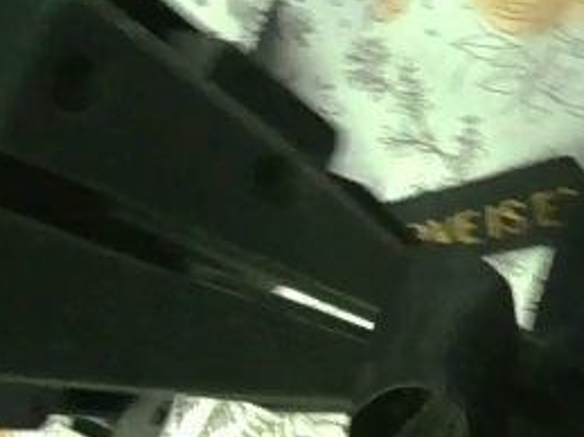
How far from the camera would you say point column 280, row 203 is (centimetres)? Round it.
15 centimetres

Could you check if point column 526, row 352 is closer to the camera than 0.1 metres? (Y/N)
N

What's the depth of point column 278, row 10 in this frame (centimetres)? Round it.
36 centimetres

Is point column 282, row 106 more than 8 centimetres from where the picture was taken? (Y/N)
Y

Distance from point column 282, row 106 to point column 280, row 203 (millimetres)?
46 millimetres

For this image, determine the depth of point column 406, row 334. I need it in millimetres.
133 millimetres

